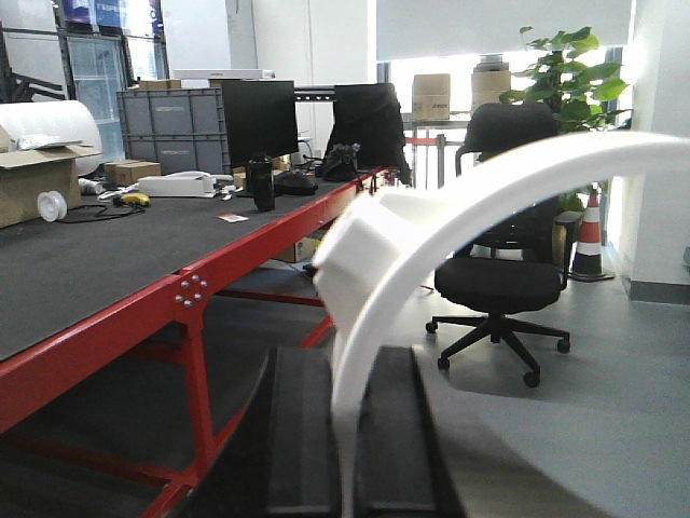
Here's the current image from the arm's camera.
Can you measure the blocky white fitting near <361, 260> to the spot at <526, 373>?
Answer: Roughly 2.25 m.
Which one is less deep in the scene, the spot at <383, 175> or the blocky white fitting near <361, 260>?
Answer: The blocky white fitting near <361, 260>.
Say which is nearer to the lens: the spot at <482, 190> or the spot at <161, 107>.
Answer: The spot at <482, 190>.
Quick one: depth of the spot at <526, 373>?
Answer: Roughly 2.16 m.
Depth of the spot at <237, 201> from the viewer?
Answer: Roughly 2.14 m.
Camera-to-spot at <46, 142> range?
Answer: Roughly 1.93 m.
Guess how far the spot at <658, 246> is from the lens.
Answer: Roughly 2.77 m.
